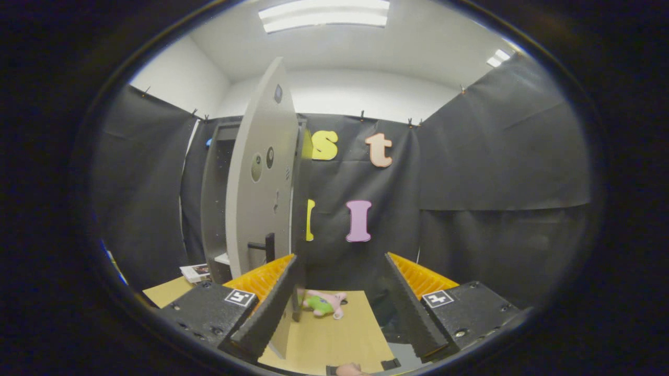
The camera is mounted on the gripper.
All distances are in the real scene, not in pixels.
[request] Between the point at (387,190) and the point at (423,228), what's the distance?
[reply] About 0.372 m.
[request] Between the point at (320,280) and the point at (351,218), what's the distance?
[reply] About 0.472 m.
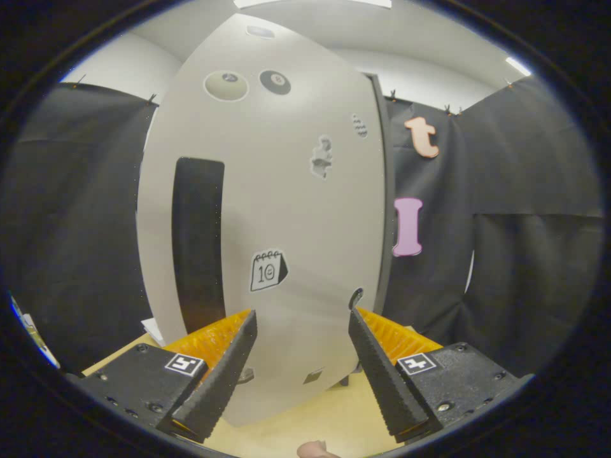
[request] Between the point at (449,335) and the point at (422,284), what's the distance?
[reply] About 0.468 m.
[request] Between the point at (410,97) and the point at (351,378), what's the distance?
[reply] About 1.579 m.
